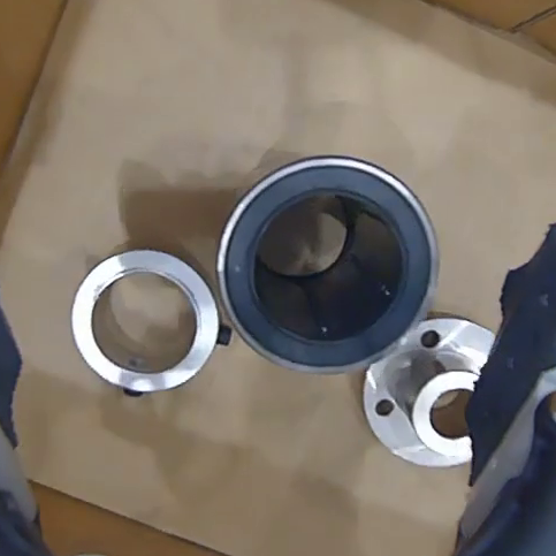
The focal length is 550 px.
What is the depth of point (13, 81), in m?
0.169
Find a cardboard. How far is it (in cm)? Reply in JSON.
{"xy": [214, 48], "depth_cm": 18.5}
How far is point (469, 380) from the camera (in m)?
0.177
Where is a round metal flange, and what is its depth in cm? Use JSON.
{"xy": [444, 352], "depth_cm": 19.0}
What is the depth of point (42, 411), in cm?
20.2
